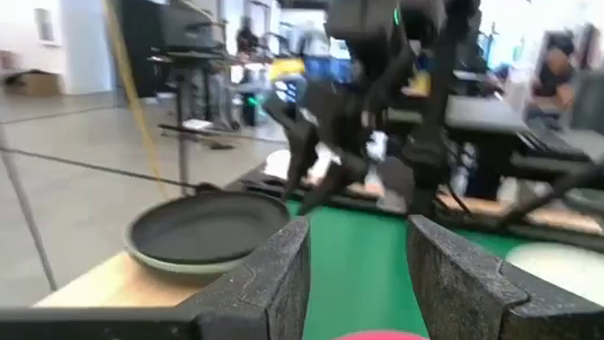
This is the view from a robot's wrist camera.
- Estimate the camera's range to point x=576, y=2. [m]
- about 3.66 meters
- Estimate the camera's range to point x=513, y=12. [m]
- about 3.87 meters
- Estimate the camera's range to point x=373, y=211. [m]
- about 0.70 meters
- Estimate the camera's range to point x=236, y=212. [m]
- about 0.53 meters
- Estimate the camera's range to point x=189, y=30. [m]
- about 3.93 meters
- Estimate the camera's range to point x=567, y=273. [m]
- about 0.52 meters
